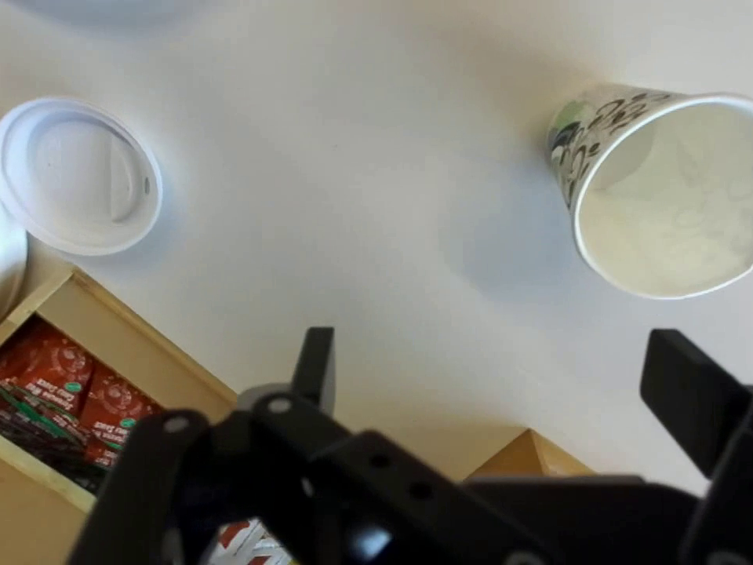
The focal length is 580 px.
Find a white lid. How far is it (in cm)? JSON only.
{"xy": [78, 176], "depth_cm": 34.1}
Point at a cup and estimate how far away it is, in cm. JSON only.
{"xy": [689, 197], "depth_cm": 28.0}
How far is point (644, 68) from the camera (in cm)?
31.2
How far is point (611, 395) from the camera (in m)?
0.421
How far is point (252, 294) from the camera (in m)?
0.386
